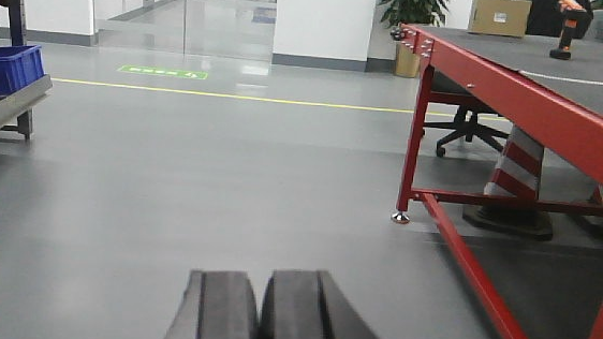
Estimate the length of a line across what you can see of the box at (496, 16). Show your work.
Actual size: about 24.0 cm
Endpoints: (470, 14), (527, 19)
Size in the image = sqrt((527 - 470)^2 + (19 - 14)^2) = 57 px
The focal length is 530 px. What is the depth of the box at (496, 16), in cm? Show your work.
Depth = focal length * actual size / size in the image = 530 * 24.0 / 57 = 223.2 cm
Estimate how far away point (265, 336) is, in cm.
12.0
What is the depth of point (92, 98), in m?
3.78
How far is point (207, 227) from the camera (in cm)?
210.0
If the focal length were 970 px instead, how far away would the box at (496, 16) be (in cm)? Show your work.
Depth = focal length * actual size / size in the image = 970 * 24.0 / 57 = 408.4 cm
